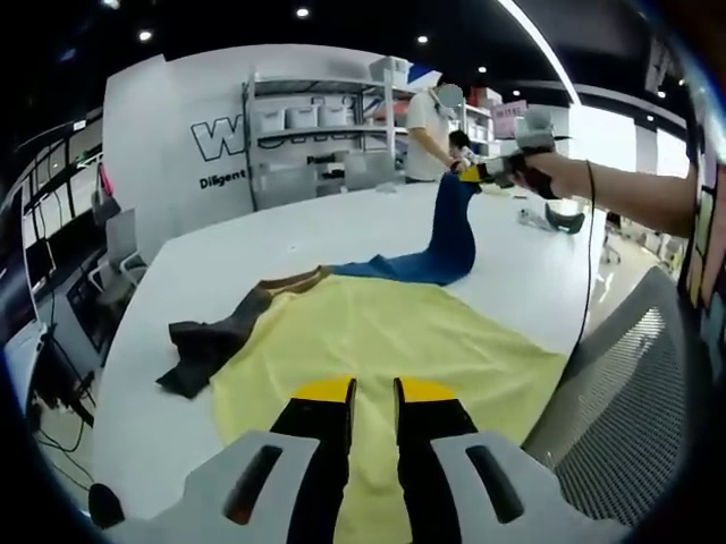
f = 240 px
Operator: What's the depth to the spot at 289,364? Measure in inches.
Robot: about 10 inches
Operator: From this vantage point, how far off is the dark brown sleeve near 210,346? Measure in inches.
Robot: about 9 inches
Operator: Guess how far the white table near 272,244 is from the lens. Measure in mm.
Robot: about 617 millimetres
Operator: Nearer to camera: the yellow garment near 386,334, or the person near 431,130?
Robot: the yellow garment
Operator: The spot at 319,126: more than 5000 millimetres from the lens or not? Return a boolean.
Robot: false
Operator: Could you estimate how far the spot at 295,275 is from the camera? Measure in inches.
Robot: about 17 inches
